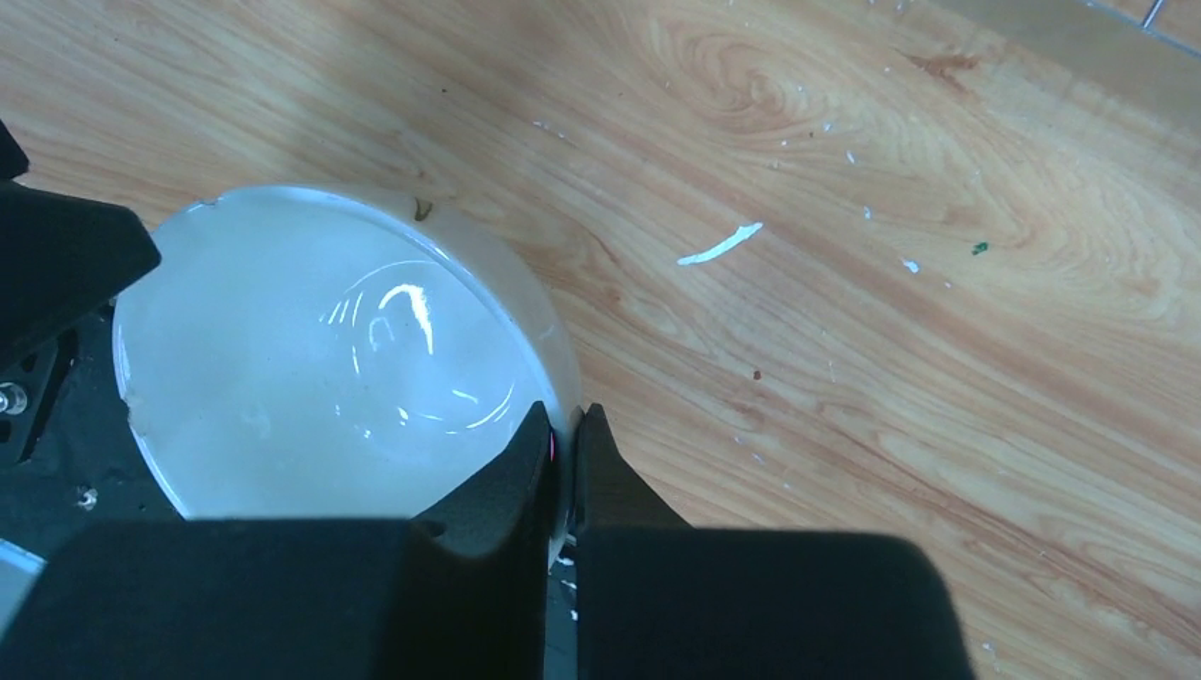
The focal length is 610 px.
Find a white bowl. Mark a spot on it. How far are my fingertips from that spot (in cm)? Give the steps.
Where the fingertips would meet: pixel (570, 416), depth ≈ 14.9 cm
White bowl: pixel (343, 346), depth ≈ 17.6 cm
Forward = object depth - fingertip depth = 17.6 - 14.9 = 2.7 cm
Right of the fingertips ≈ -6.7 cm
Down from the fingertips ≈ -1.7 cm
Distance = √(forward² + right² + down²) = √(2.7² + (-6.7)² + (-1.7)²) = 7.4 cm
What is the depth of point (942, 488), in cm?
24.1
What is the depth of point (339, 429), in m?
0.178
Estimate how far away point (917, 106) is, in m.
0.217
